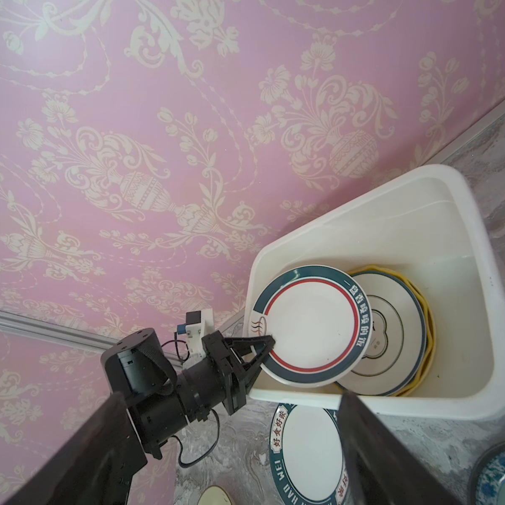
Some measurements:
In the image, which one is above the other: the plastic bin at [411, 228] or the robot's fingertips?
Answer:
the plastic bin at [411, 228]
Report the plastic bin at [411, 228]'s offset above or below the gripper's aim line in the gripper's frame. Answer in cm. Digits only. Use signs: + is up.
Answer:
-5.9
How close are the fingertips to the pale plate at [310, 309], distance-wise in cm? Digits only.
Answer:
35.5
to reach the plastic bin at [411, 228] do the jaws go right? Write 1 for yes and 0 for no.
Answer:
1
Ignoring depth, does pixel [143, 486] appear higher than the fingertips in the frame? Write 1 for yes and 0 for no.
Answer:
0
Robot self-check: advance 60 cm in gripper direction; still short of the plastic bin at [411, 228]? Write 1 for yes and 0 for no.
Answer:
0
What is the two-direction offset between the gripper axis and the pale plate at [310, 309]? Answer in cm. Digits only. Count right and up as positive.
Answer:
(12.1, -18.0)
